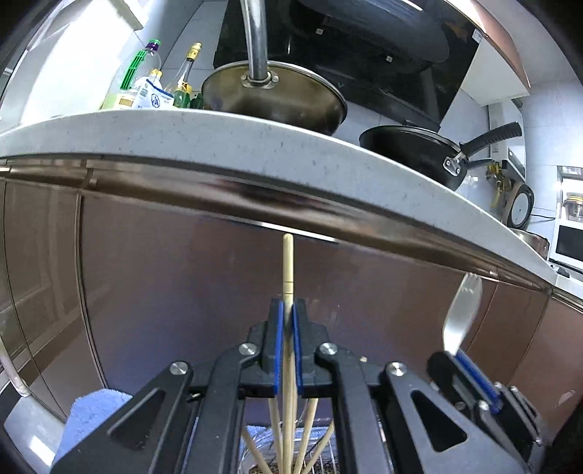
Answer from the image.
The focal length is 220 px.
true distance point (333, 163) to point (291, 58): 0.663 meters.
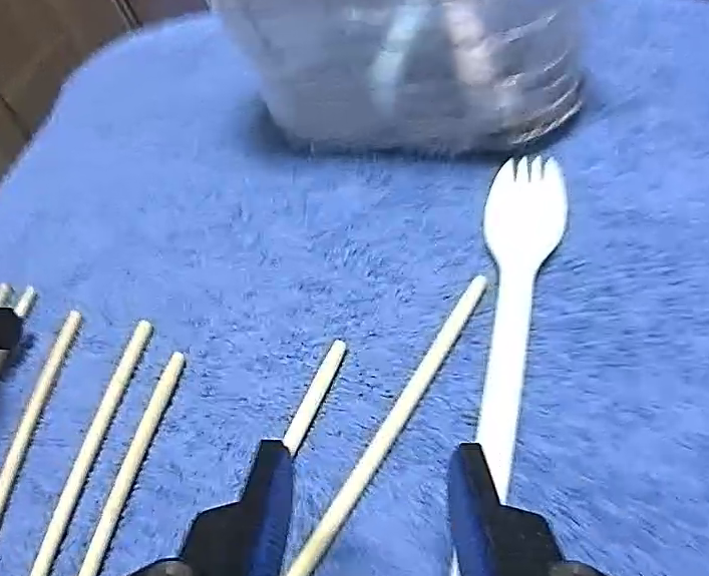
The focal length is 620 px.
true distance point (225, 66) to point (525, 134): 0.198 meters.
